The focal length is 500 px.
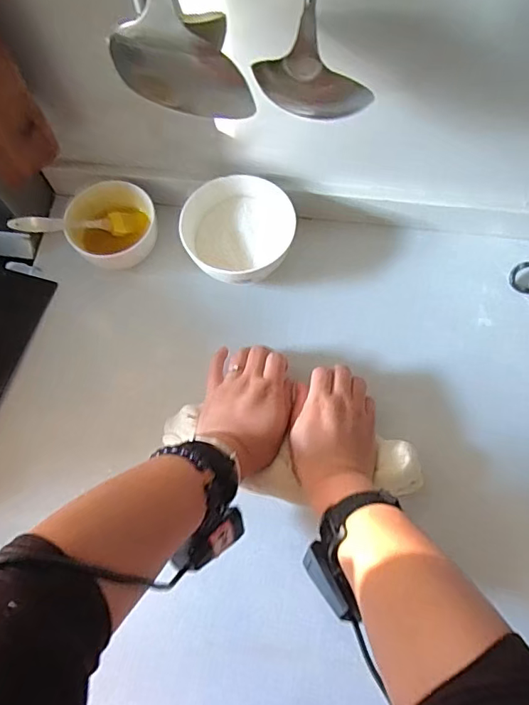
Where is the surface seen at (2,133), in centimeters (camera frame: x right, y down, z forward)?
(-24.9, -20.8, 47.9)

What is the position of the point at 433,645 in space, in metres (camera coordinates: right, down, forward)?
(0.103, 0.178, 0.306)

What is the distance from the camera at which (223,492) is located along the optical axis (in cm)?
42.1

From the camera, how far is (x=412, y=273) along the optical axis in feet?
2.040

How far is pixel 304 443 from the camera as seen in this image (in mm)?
482

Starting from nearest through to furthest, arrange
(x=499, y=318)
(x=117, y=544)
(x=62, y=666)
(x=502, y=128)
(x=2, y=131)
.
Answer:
1. (x=62, y=666)
2. (x=117, y=544)
3. (x=2, y=131)
4. (x=502, y=128)
5. (x=499, y=318)

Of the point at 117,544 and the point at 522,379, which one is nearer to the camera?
the point at 117,544

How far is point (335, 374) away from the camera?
518 millimetres

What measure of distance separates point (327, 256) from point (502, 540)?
374 millimetres

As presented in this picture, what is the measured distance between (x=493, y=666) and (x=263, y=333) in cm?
44.3

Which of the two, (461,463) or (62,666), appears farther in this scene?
(461,463)

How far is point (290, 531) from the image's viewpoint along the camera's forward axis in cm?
52.3

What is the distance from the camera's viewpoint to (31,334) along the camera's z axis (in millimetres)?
603

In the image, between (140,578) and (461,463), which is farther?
(461,463)

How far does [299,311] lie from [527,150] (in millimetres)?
307

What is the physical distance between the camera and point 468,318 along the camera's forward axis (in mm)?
601

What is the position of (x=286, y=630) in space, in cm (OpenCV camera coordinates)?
(2.2, 27.3, 49.6)

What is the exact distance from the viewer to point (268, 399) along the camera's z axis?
49.9 cm

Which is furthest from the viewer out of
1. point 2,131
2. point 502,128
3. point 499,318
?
point 499,318

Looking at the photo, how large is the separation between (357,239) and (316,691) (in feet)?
1.617

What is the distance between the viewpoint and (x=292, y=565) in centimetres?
51.4

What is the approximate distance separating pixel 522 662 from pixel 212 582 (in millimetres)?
311

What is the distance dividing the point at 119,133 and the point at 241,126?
0.152 meters
